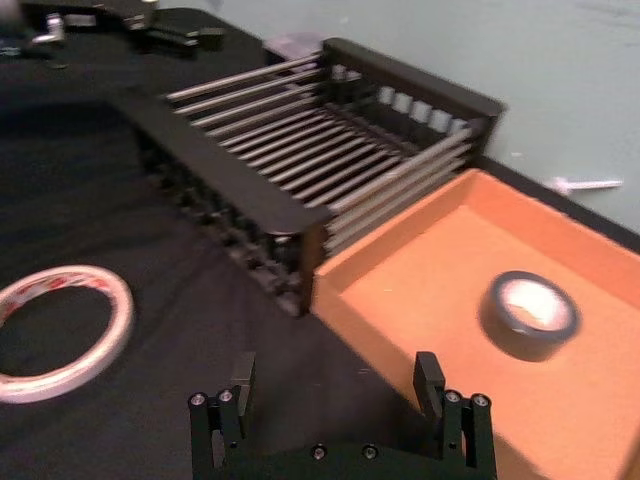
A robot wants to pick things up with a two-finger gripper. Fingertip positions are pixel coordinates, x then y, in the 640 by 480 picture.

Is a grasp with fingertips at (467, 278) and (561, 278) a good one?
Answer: No

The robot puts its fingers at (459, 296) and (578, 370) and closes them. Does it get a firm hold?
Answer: Yes

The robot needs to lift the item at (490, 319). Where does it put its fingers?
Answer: [[470, 288], [578, 358]]

